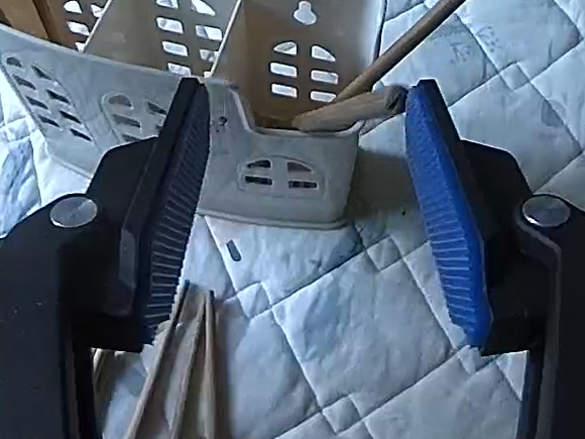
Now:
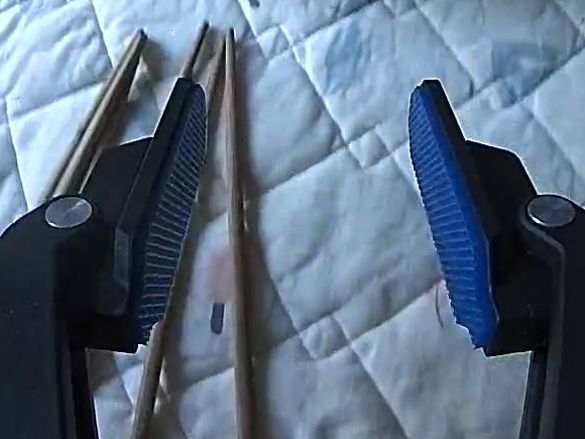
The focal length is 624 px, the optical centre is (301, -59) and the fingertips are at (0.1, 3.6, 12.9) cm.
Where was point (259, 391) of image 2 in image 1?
out of view
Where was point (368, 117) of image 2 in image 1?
[343, 385]
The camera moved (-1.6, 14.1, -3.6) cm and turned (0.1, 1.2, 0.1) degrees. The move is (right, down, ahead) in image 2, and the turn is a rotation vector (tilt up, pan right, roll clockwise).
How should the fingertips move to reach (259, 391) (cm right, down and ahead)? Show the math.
Match in image 1: out of view, so can't triangulate
Depth ~ 19.6 cm
Right of the camera ~ -1.6 cm
Down from the camera ~ 17.5 cm
From the fingertips = (right, down, depth) - fingertips = (-1.6, 17.5, 19.6) - (0.1, 3.6, 12.9) = (-1.7, 13.9, 6.7) cm
Would closing now pinch that exact spot? no
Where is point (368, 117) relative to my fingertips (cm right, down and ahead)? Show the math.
Match in image 1: (343, 385)
Lens distortion: too large to triangulate
Depth ~ 29.6 cm
Right of the camera ~ 3.3 cm
Down from the camera ~ 8.6 cm
From the fingertips = (right, down, depth) - fingertips = (3.3, 8.6, 29.6) - (0.1, 3.6, 12.9) = (3.2, 5.0, 16.7) cm
Would closing now pinch that exact spot? no
